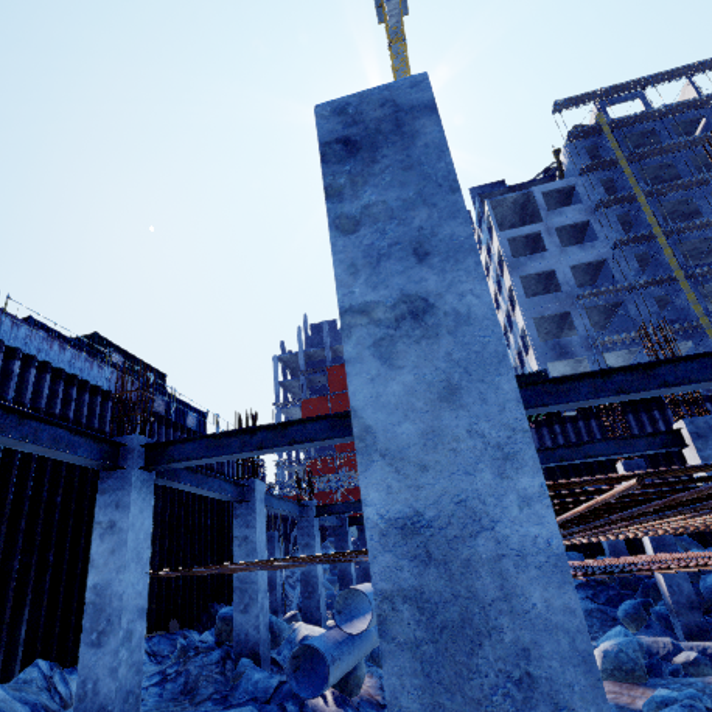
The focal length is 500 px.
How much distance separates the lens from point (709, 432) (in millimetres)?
10832

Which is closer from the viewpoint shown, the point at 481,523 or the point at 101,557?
the point at 481,523

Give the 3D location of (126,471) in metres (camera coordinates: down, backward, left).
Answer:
(1.76, -7.55, 3.56)

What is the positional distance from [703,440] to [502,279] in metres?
38.1

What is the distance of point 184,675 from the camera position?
10862mm

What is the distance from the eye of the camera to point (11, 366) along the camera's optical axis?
1100 cm

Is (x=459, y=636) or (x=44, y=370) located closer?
(x=459, y=636)

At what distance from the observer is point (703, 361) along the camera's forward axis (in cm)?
679

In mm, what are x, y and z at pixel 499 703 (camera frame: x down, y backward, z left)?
(972, -1537, -396)

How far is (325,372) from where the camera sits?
7474 cm

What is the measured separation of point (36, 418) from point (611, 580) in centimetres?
1992

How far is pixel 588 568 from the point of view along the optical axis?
8383 millimetres

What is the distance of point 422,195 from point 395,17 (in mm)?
58470

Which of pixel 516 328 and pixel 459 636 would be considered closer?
pixel 459 636

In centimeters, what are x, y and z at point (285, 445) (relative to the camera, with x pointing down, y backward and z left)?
(127, -733, 106)

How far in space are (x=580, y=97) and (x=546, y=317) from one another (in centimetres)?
2204

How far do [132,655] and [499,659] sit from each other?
7157 millimetres

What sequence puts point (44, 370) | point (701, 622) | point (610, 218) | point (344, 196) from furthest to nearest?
point (610, 218)
point (701, 622)
point (44, 370)
point (344, 196)

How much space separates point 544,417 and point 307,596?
13500 millimetres

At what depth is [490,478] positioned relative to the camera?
175 centimetres

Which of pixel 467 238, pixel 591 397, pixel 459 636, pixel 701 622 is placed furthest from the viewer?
pixel 701 622

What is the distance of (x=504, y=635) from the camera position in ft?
5.22

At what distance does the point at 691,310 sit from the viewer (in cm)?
3979
